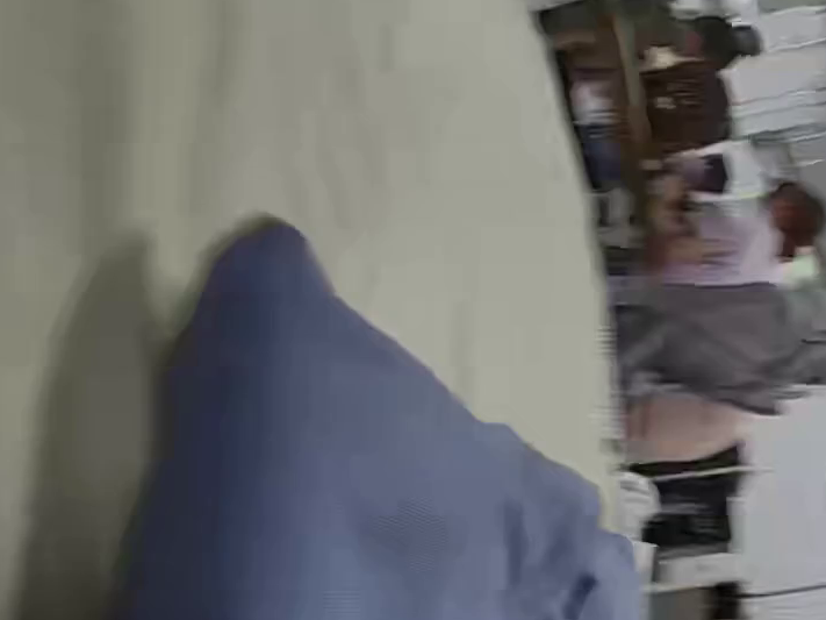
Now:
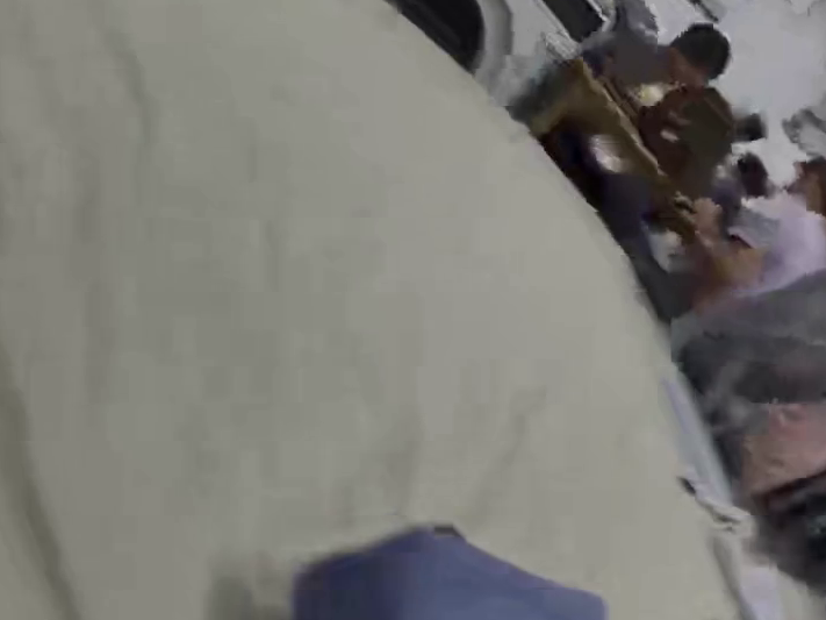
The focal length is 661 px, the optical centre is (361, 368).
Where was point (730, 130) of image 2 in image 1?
[721, 123]
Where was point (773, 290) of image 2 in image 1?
[715, 286]
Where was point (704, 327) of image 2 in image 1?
[636, 296]
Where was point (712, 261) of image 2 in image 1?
[657, 236]
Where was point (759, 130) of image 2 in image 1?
[729, 133]
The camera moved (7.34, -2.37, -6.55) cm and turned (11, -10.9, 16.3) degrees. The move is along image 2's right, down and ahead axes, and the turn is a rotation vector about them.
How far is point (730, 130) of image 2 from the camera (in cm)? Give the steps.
In image 1: (721, 123)
Lens distortion: too large to triangulate
Estimated depth ≈ 149.2 cm
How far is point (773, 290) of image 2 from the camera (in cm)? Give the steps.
In image 1: (715, 286)
Lens distortion: too large to triangulate
Estimated depth ≈ 135.2 cm
